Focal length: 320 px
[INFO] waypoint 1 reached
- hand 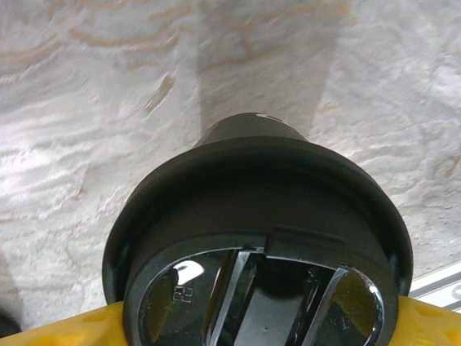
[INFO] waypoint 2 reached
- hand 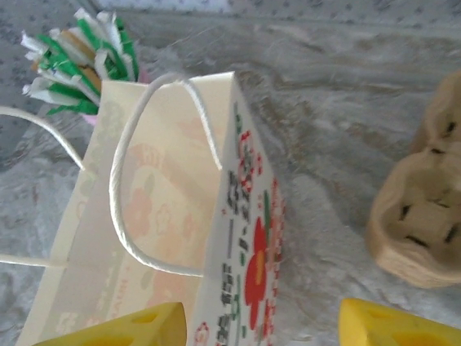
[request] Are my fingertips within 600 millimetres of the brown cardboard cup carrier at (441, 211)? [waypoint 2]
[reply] Yes.
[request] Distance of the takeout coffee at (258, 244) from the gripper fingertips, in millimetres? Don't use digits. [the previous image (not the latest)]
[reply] Thirty-four millimetres.
